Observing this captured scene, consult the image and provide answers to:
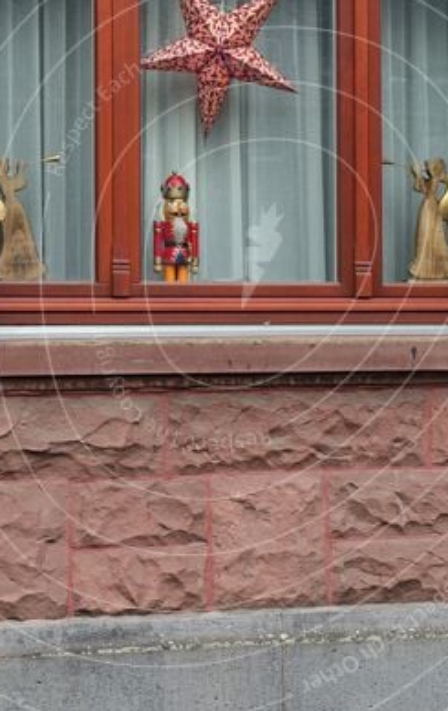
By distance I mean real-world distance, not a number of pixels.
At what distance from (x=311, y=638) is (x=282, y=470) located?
25.0 inches

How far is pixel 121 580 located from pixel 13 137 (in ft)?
5.86

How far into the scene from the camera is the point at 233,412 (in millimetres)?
7496

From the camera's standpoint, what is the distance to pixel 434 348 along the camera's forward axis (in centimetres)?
763

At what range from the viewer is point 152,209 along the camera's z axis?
313 inches

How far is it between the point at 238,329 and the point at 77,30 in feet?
4.41

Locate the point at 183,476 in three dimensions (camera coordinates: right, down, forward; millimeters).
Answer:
(-149, 448, 7455)

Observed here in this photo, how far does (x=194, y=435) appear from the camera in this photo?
746cm

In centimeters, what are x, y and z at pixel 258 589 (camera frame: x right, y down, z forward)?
(13, 87, 751)

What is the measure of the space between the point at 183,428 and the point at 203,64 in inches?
59.8

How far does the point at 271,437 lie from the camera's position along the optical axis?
24.7ft

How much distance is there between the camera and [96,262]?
25.7ft

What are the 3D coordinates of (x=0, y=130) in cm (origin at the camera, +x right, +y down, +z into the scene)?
(-87, -88, 781)

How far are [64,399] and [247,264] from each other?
3.73 ft

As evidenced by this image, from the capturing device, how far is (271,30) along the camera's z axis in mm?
8093

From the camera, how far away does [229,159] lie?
26.6ft

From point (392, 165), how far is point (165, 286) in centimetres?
109

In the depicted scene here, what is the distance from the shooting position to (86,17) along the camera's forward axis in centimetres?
789
